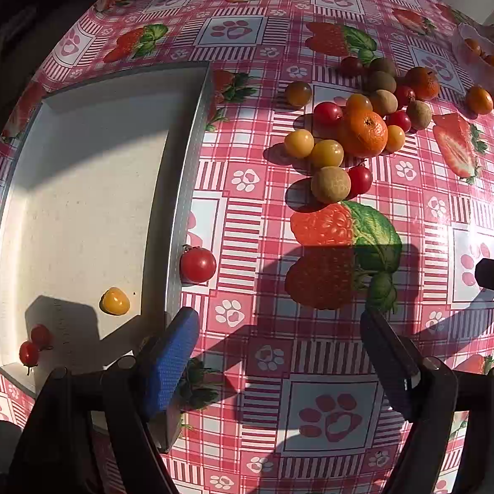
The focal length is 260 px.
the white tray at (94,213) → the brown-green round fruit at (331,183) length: 190 mm
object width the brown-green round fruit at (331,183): 27 mm
